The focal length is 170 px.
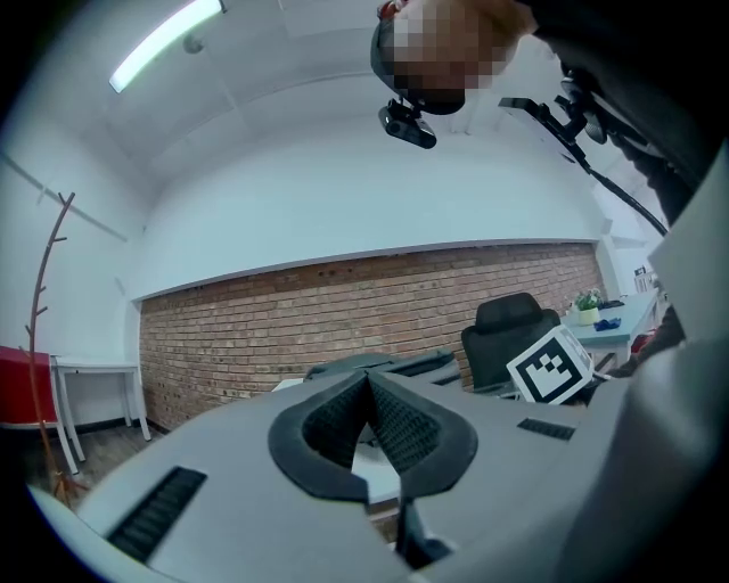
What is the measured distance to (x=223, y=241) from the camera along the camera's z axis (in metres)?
1.074

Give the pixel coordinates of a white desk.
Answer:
(96, 363)

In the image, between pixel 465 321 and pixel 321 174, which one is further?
pixel 321 174

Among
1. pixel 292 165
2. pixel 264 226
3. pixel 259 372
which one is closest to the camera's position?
pixel 259 372

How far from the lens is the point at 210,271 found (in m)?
1.021

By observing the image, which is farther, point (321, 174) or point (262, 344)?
point (321, 174)

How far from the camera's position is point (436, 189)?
1134 millimetres

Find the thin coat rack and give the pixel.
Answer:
(39,287)

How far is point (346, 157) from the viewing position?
1228mm

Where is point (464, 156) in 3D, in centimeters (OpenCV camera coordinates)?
(91.9, -124.5, 125.0)

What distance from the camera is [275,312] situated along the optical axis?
1081 mm

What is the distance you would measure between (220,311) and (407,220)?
151.7cm

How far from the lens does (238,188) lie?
3.939 ft

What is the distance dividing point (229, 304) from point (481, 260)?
6.284 feet

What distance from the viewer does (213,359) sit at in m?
1.000

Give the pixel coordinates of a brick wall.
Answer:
(376, 306)

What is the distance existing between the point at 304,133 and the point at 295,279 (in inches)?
60.94

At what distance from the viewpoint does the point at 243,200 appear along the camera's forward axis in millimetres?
1160

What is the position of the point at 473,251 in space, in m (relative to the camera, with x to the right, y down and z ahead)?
(0.807, -0.289, 1.162)

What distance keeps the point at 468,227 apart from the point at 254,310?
160.1 cm
